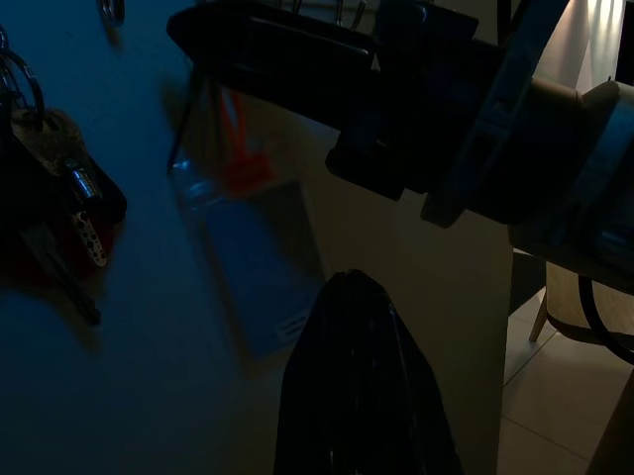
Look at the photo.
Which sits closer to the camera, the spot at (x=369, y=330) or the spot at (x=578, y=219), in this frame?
spot at (x=369, y=330)
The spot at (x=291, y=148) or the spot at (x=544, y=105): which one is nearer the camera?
spot at (x=544, y=105)
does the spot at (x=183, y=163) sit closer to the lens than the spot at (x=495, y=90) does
no
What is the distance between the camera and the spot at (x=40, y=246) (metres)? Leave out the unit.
0.124
